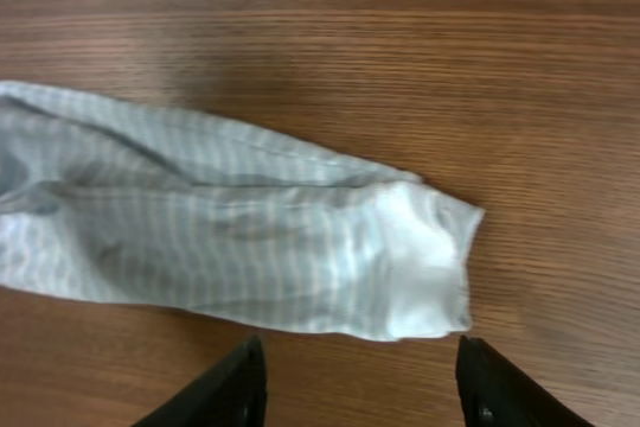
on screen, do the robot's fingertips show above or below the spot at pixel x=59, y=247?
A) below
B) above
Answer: A
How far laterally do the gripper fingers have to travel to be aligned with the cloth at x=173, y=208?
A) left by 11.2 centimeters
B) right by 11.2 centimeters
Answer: A
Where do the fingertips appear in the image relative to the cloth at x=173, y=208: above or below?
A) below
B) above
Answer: A
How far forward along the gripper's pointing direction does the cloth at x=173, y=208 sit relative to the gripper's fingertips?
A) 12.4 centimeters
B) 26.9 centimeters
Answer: A
